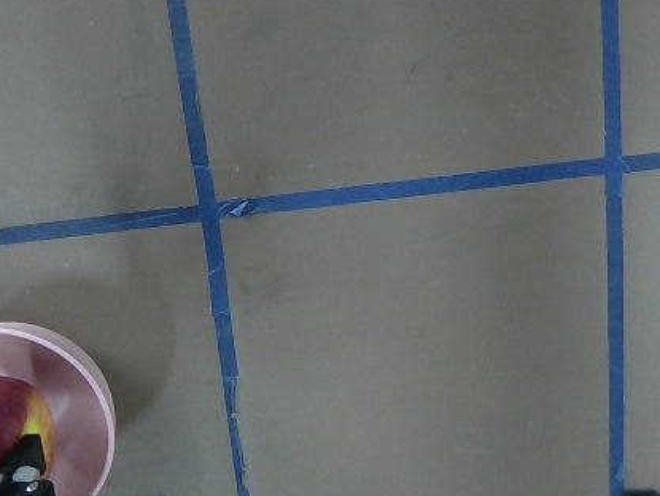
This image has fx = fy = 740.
The bowl at pixel (83, 395) sits 42.1cm from the camera.
The camera depth at point (322, 174) is 42.0cm.
From the viewpoint of this photo, point (364, 158) is 41.9cm away.
Along the camera's viewing axis, point (110, 175) is 41.3cm out.
In this image, the depth of point (186, 121) is roughly 40.9cm.
Along the camera's viewing axis, point (581, 132) is 42.4cm out.
Along the camera's viewing axis, point (363, 336) is 44.3cm out.
